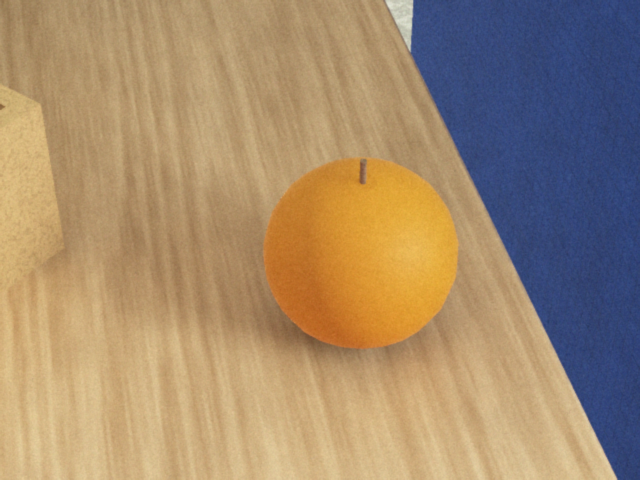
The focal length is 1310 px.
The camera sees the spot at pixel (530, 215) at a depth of 1275 mm.
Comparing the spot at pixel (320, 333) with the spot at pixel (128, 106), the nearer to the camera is the spot at pixel (320, 333).
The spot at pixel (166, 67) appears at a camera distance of 670 mm.
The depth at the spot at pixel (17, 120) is 508 mm.
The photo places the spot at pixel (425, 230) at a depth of 481 mm.
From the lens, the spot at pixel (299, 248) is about 480 mm away.
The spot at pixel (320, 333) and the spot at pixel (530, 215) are 810 mm apart.
